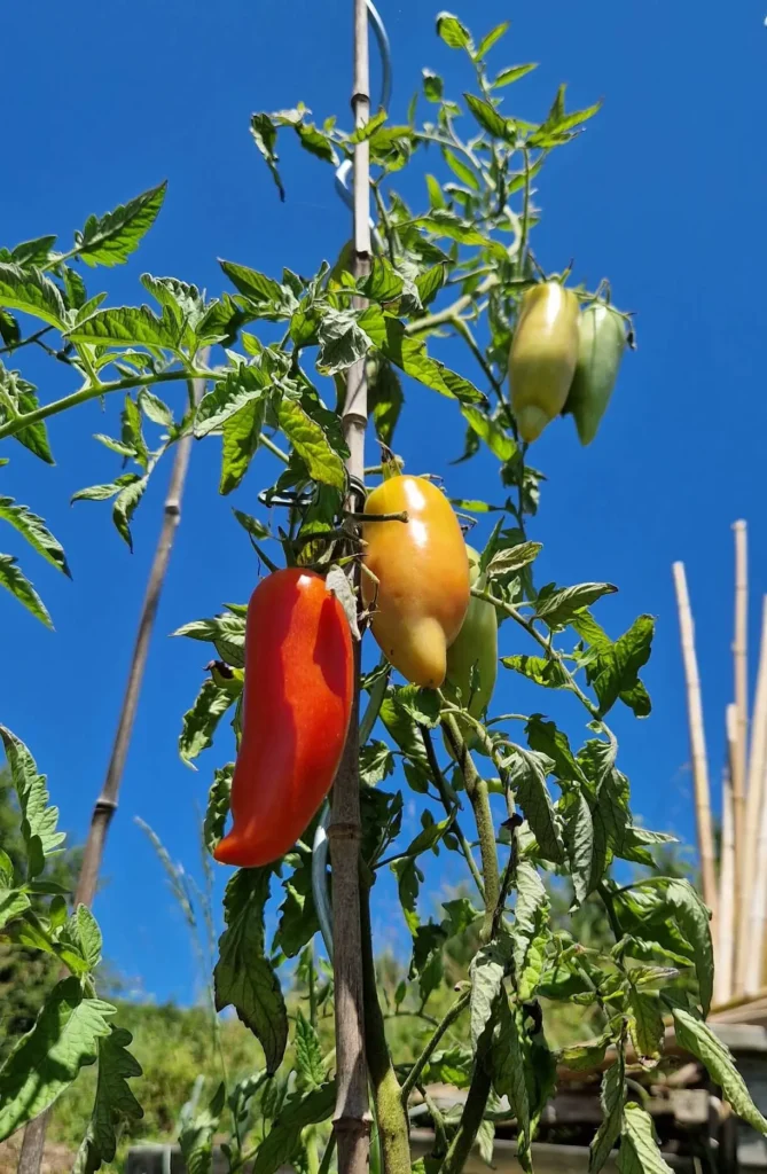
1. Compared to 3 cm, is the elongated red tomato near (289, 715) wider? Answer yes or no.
yes
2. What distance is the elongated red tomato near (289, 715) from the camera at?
65.6 cm
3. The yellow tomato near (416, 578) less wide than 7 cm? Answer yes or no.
yes
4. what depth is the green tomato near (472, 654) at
78.8 cm
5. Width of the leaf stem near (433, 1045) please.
0.5 cm
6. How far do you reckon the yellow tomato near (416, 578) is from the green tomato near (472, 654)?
9.9 cm
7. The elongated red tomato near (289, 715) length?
12.4 cm
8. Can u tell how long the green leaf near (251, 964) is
9.2 cm
